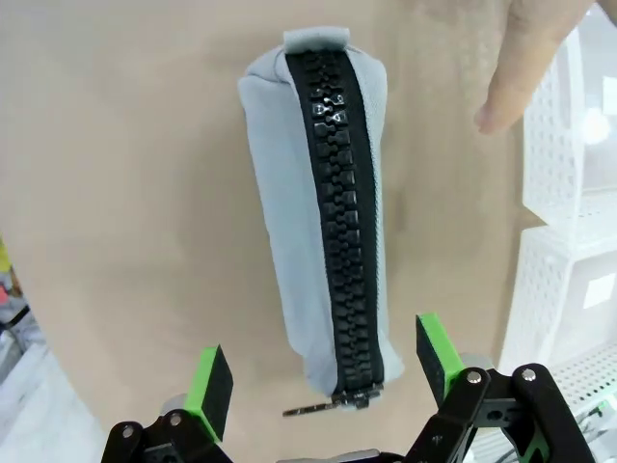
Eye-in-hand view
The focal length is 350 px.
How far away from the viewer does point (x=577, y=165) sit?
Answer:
6.4 inches
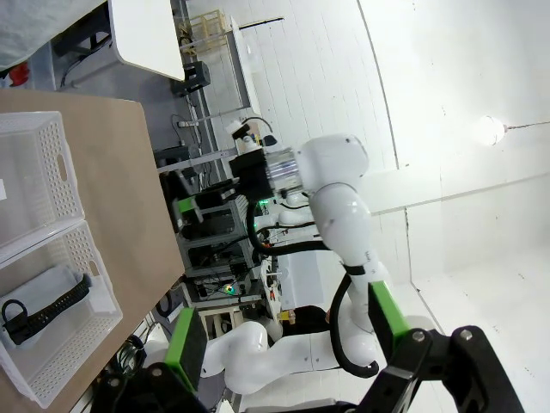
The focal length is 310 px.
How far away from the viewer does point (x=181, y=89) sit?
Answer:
128.1 inches
